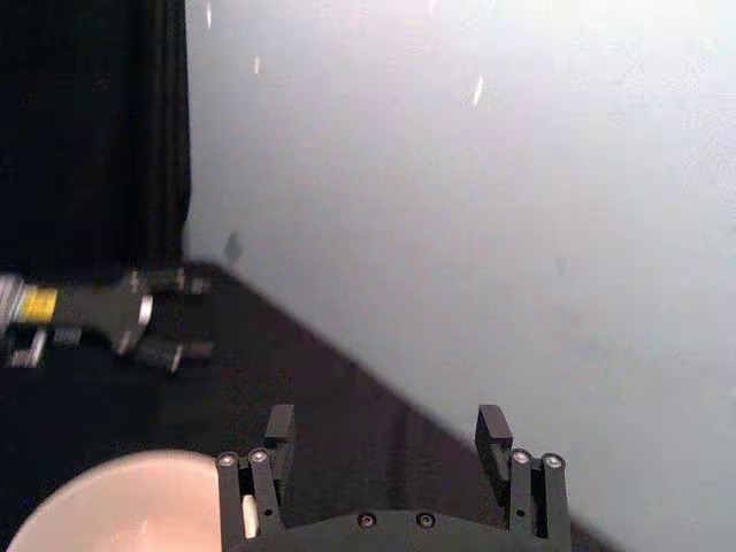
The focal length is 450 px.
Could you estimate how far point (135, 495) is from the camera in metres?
0.31

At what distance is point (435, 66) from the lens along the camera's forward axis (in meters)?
0.47

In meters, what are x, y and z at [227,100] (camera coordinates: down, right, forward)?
(-0.316, -0.248, 0.808)

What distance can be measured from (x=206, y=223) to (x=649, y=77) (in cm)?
81.3

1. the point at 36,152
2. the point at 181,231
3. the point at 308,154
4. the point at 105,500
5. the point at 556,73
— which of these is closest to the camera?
the point at 105,500

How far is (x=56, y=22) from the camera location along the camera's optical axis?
0.78m

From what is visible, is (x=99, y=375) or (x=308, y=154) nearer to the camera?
(x=99, y=375)

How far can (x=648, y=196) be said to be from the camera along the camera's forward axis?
34.7 cm

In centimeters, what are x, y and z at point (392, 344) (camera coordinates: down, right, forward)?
(8.7, 3.4, 57.8)

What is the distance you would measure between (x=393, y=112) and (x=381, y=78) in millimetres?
46

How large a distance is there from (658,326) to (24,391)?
60.3 cm

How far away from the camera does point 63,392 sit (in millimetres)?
476

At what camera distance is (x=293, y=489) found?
0.40m

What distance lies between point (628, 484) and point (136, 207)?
972mm

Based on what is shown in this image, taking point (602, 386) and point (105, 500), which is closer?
point (105, 500)

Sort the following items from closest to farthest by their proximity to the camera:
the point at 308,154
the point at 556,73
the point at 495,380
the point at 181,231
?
1. the point at 556,73
2. the point at 495,380
3. the point at 308,154
4. the point at 181,231

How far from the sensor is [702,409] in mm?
339

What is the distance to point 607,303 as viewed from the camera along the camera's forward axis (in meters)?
0.38

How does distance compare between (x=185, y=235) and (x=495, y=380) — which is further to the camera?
(x=185, y=235)

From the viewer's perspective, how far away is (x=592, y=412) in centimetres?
40.1

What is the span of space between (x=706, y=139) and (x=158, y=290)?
45.7cm

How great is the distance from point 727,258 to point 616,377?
12.6 centimetres

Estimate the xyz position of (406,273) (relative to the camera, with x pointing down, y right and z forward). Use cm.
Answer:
(-0.4, 4.9, 54.5)
